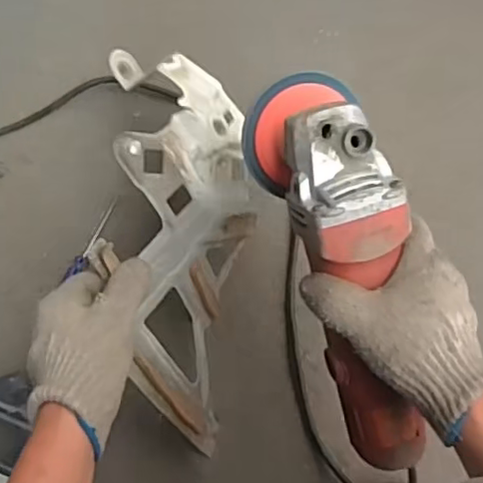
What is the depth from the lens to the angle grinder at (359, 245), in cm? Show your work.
Opposite edges: (284, 78), (424, 453)
True span parallel to the image plane ≈ 27.6 cm
Span in pixels = √((424 - 284)² + (453 - 78)²) = 400 px
Focal length ≈ 620 px
Distance from the camera = focal length × true span / span in pixels = 620 × 27.6 / 400 = 42.8 cm
